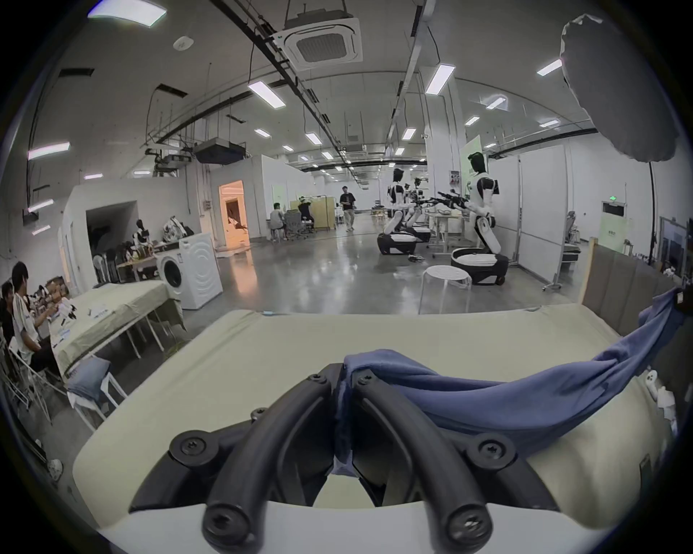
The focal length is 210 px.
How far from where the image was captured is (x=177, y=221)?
1.877 m

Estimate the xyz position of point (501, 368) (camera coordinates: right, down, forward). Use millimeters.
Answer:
(468, 276, 466)

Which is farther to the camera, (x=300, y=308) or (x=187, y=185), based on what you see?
(x=187, y=185)

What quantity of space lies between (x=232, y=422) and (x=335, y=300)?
72.77 inches

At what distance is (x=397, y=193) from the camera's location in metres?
3.328

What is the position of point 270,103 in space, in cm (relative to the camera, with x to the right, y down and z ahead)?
(-163.8, -372.9, 313.3)

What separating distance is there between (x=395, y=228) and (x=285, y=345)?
360.9 centimetres

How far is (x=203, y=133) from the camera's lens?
15.740ft

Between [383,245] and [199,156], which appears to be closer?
[383,245]

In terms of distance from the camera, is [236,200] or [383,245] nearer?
[383,245]

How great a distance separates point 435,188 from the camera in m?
5.059

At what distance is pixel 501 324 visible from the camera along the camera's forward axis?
0.681m

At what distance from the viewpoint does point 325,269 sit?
10.902 feet

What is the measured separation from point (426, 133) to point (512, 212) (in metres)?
3.870

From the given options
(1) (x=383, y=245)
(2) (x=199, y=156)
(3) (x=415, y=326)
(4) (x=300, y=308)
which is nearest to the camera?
(3) (x=415, y=326)

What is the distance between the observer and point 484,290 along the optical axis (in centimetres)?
202.4

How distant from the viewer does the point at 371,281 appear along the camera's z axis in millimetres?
2695

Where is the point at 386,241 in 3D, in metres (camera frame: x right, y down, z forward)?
(0.714, -0.672, 3.658)

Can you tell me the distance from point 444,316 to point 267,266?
358.8 cm

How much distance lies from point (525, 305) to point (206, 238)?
12.228 feet

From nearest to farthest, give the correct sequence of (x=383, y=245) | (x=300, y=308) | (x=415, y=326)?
1. (x=415, y=326)
2. (x=300, y=308)
3. (x=383, y=245)

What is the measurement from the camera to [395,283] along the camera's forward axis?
253.8 centimetres

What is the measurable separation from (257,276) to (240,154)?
5247 mm
